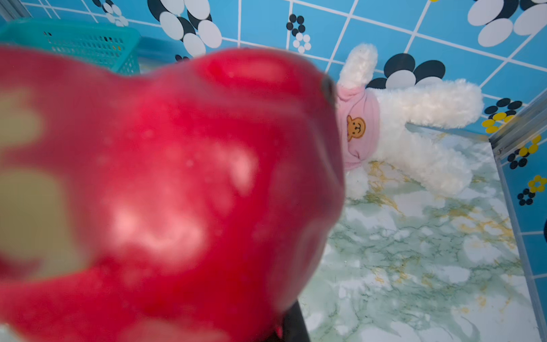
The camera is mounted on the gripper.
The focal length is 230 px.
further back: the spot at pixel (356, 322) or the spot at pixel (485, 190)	spot at pixel (485, 190)
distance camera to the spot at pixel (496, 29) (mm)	368
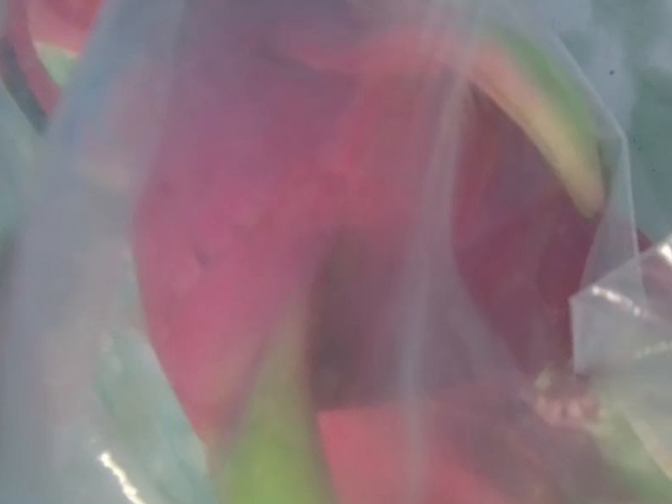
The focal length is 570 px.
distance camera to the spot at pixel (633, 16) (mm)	157
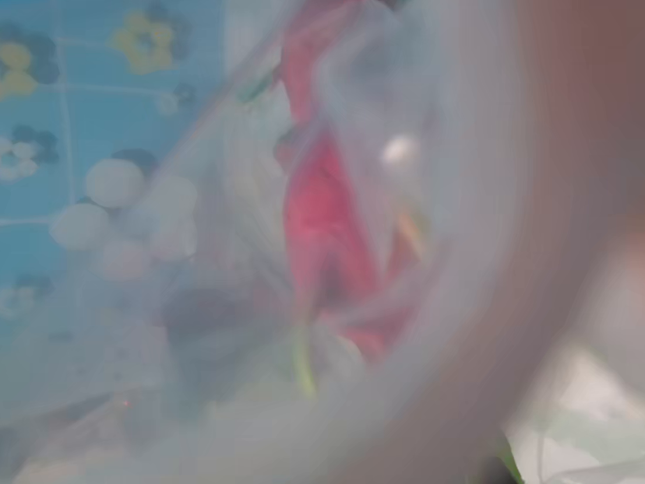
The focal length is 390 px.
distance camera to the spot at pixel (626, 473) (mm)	181
